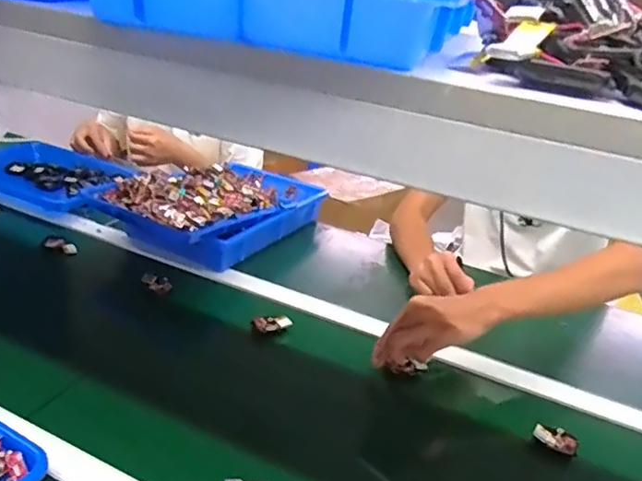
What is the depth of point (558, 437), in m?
0.682
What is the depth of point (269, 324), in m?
0.831
